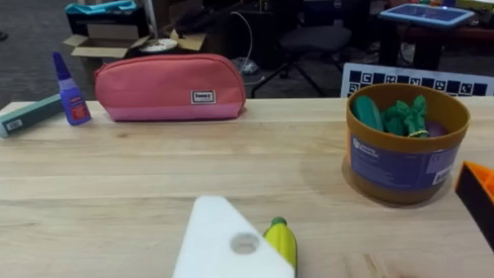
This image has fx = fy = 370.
[INFO] the brown bucket located at 405,147 to the pink pouch located at 169,88 straight line: 0.40 m
[INFO] physical length of the pink pouch located at 169,88: 0.24 m
[INFO] the pink pouch located at 169,88 width: 0.11 m
